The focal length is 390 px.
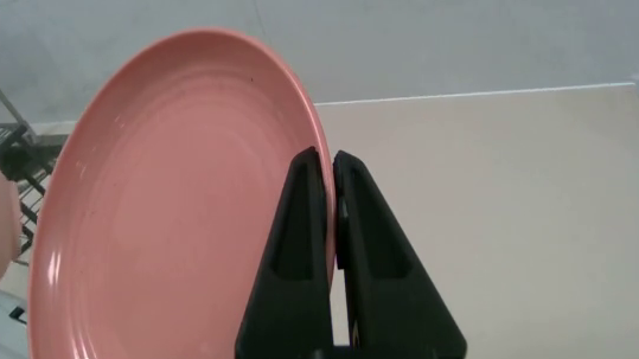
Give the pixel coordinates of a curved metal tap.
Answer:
(5, 101)

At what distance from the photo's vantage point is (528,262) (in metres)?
0.373

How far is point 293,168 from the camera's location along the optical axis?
0.110 metres

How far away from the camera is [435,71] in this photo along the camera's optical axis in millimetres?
716

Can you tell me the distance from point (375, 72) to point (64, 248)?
68.0 cm

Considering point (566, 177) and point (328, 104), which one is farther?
point (328, 104)

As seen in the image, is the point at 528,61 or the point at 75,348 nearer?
the point at 75,348

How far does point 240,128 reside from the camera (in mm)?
159

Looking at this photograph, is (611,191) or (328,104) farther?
(328,104)

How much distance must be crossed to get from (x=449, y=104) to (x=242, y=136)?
52.4 cm

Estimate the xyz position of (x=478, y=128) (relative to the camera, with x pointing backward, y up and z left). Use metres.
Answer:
(-0.549, 0.071, -0.220)

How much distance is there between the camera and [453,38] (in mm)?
668

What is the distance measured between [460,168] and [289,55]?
0.472 m

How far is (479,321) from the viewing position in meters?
0.342

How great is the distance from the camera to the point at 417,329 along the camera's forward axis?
68 millimetres

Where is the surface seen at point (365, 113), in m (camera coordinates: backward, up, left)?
(-0.667, 0.114, -0.078)

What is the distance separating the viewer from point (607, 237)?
1.220 ft

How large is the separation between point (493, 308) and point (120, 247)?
1.014 ft
